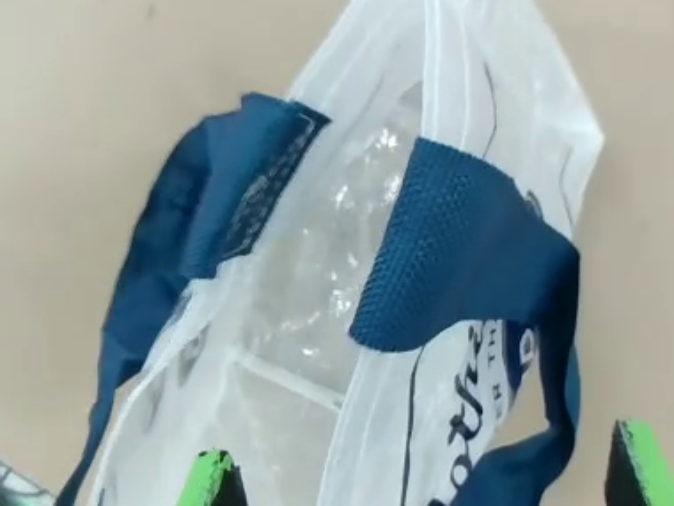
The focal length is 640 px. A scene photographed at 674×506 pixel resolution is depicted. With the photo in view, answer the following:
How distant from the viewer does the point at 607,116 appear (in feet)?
1.198

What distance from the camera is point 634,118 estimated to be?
0.361m

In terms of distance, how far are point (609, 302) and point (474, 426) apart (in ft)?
0.690

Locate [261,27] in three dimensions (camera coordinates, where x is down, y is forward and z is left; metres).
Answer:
(-0.148, 0.404, 0.050)

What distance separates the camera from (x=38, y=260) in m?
0.466

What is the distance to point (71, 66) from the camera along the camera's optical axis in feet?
1.437

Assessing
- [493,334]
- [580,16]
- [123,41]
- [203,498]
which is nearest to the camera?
[203,498]

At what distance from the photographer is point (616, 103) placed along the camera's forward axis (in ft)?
1.189

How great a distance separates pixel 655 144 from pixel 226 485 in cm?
34.4

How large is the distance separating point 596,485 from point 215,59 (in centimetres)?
38.8

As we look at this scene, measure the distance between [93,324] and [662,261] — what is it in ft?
1.325

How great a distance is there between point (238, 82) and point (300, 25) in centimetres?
5.5

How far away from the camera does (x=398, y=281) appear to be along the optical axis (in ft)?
0.365

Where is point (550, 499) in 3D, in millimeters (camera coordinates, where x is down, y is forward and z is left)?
(169, 405, -148)

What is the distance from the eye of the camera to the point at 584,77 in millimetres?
365

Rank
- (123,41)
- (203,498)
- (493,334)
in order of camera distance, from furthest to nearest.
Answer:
(123,41) → (493,334) → (203,498)

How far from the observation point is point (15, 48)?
446mm

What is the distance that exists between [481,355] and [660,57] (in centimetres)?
26.1

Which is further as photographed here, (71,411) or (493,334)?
(71,411)

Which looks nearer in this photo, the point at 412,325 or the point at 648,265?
the point at 412,325

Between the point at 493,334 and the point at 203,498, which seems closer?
the point at 203,498

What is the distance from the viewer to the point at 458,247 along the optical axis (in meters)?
0.119

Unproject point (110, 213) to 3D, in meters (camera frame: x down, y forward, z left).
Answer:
(-0.030, 0.445, 0.163)
